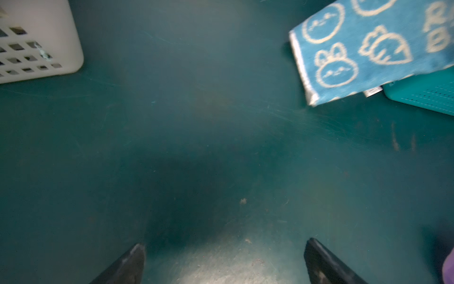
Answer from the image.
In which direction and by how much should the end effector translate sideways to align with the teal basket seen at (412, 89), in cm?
right by 31 centimetres
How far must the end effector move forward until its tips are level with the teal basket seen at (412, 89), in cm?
~21 centimetres
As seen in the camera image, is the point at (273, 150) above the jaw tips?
yes
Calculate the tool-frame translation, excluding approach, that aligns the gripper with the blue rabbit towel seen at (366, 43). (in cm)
right by 18 centimetres, up by 11 centimetres
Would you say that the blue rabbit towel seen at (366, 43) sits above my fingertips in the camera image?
yes
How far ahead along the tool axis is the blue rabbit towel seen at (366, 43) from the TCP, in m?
~0.17 metres
